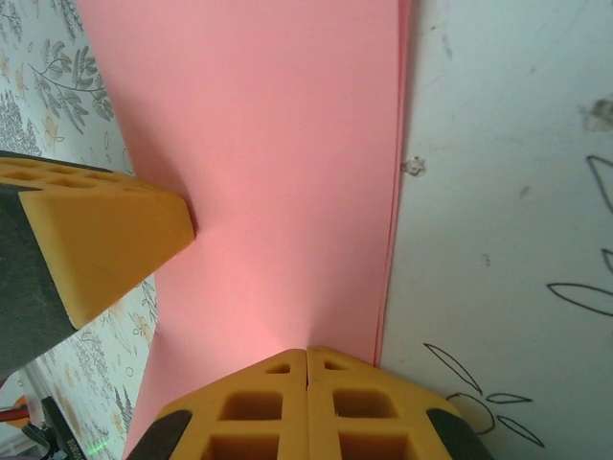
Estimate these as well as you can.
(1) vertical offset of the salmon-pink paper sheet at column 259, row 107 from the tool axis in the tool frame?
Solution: 6.1 cm up.
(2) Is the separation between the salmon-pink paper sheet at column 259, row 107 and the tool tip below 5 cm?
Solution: No.
